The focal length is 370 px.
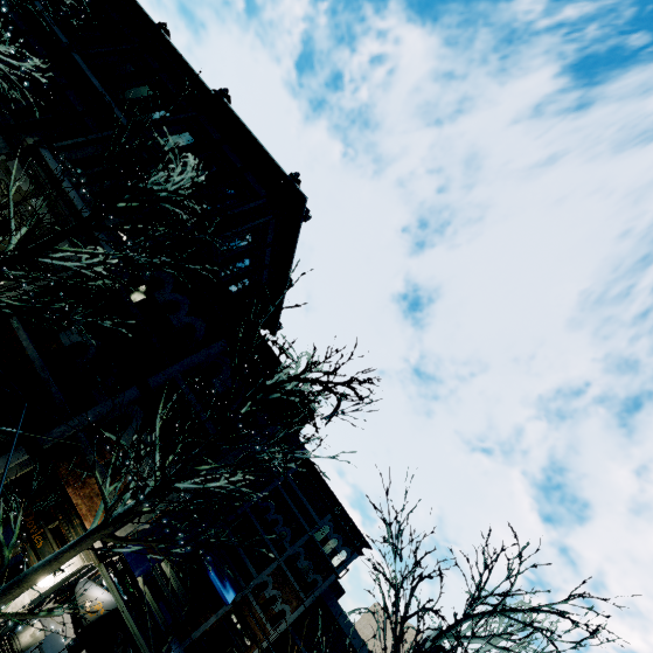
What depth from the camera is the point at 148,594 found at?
38.0ft

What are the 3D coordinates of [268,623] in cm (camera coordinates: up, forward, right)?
(-1800, 2199, -355)

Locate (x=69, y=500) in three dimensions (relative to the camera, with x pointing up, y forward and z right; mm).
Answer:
(-4255, 9094, -6244)

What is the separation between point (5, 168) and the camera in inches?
497

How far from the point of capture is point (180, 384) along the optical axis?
11.0m

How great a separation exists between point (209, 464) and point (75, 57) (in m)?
17.0

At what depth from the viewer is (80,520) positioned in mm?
8949

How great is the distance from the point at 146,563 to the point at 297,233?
12.2 metres

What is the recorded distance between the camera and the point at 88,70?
15.7 metres

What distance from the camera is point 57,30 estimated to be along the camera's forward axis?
53.3ft

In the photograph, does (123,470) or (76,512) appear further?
(76,512)

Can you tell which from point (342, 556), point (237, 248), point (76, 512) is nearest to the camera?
point (76, 512)

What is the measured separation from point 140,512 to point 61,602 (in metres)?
11.8

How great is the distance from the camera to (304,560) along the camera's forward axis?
23928 mm

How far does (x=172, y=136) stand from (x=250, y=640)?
27.0m

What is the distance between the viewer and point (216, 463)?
32.7 ft

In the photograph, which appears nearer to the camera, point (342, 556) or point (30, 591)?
point (30, 591)

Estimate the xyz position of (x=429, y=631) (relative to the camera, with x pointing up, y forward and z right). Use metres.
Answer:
(-22.52, 26.40, 7.55)

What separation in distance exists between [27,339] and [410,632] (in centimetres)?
3471

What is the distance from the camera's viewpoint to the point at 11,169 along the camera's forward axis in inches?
500

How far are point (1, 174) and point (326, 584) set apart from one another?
2633 centimetres

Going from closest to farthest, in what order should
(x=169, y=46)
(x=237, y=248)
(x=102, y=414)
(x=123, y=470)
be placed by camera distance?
(x=123, y=470) < (x=102, y=414) < (x=237, y=248) < (x=169, y=46)

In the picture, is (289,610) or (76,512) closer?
(76,512)
